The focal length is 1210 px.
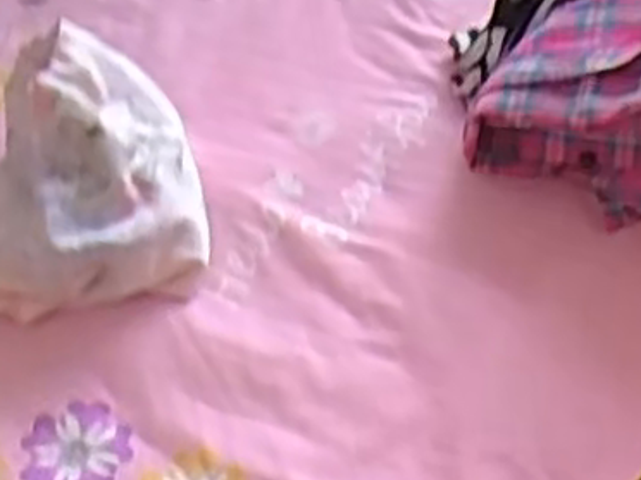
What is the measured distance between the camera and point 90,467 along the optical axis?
771 mm

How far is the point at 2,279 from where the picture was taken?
829 mm

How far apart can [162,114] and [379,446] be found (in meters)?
0.295

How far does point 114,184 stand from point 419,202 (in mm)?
210

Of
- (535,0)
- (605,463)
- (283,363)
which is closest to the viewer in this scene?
(605,463)

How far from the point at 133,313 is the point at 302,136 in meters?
0.186

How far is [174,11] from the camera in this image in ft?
3.372

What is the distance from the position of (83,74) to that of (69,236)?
0.405 ft

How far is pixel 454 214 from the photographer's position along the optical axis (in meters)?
0.843

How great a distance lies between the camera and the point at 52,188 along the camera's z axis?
31.70 inches

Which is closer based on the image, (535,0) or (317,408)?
(317,408)

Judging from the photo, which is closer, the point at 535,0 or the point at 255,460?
the point at 255,460

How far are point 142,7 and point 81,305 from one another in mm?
312

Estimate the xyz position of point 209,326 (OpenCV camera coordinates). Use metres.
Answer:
(-0.073, 0.057, 0.812)

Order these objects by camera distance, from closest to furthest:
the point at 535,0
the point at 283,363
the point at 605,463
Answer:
the point at 605,463
the point at 283,363
the point at 535,0

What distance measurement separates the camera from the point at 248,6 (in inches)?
39.96

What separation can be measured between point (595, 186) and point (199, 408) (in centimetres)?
31.0

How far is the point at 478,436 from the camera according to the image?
0.751 meters

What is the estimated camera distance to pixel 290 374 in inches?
31.19

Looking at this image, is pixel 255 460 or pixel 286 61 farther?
pixel 286 61

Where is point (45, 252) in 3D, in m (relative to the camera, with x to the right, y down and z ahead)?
(-0.180, 0.008, 0.816)

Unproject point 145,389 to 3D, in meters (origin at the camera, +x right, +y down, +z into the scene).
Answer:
(-0.112, 0.096, 0.798)

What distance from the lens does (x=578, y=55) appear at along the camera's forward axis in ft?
2.651
